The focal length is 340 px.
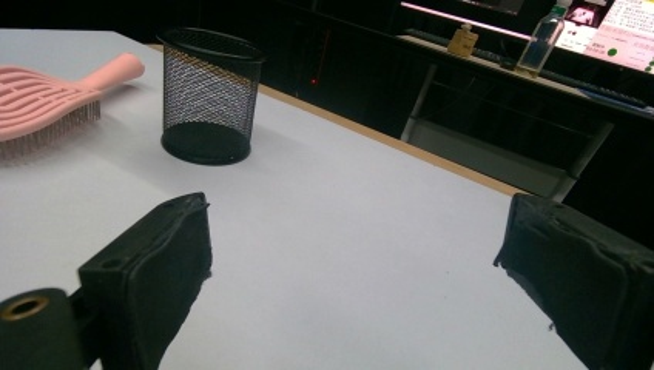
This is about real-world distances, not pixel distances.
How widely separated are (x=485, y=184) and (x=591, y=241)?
1.455ft

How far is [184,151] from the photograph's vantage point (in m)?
0.30

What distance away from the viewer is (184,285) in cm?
7.3

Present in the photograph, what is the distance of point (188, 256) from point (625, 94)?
5.862 ft

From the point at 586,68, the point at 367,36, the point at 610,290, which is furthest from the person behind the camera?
the point at 586,68

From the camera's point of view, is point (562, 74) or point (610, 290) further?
point (562, 74)

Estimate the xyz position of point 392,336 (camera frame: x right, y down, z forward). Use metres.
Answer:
(0.039, 0.089, 0.196)

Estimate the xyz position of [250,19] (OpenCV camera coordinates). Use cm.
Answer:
(-32.3, -70.7, 142.5)

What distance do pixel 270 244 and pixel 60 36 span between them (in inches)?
20.26

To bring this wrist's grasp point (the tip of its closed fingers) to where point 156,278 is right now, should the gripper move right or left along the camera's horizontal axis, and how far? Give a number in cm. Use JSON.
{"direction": "left", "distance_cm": 4.1}

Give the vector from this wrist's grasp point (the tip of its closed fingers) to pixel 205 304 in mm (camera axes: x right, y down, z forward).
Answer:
(-75, 59, 70)

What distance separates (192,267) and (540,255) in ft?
0.26

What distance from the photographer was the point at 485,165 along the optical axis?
1.65 m

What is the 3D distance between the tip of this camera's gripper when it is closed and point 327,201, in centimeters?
19.1

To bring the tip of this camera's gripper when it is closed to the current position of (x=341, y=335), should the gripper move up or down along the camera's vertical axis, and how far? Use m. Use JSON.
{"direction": "down", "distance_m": 0.079}

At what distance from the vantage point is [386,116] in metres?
1.78

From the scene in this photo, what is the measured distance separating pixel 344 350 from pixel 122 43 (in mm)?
601

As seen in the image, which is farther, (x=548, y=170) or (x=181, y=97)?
(x=548, y=170)

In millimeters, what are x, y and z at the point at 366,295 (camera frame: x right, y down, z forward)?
(26, 72, 219)

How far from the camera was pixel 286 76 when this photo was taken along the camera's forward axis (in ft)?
5.18

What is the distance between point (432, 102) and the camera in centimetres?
169.3

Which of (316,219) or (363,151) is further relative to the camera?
(363,151)

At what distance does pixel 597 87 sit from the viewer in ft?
4.41

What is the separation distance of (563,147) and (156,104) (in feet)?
5.57

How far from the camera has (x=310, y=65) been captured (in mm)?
1945

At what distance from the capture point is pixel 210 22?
1373mm

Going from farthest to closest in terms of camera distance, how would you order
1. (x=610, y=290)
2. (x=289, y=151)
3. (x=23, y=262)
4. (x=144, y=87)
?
(x=144, y=87)
(x=289, y=151)
(x=23, y=262)
(x=610, y=290)
